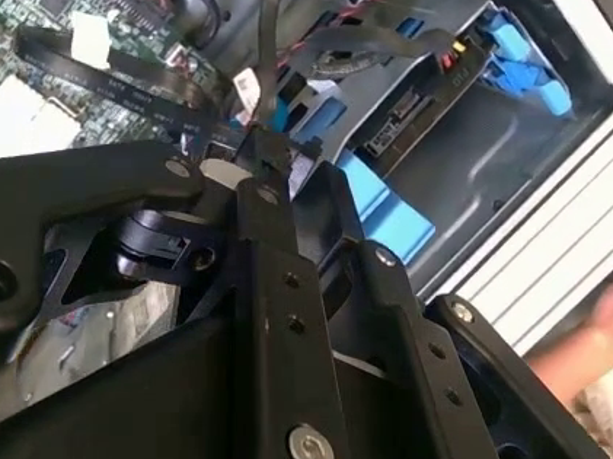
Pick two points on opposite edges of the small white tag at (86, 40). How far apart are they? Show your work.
Actual span: about 1.3 cm
Edges: (73, 40), (109, 40)
Apparent span = 109 - 73 = 36 px
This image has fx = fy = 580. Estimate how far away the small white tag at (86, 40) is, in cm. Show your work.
Distance from the camera = focal length * actual span / apparent span = 580 * 1.3 / 36 = 20.9 cm
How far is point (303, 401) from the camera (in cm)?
7.0
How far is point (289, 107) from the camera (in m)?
0.272
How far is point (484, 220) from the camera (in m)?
0.241
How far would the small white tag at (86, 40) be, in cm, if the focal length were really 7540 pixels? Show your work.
Distance from the camera = focal length * actual span / apparent span = 7540 * 1.3 / 36 = 272.3 cm
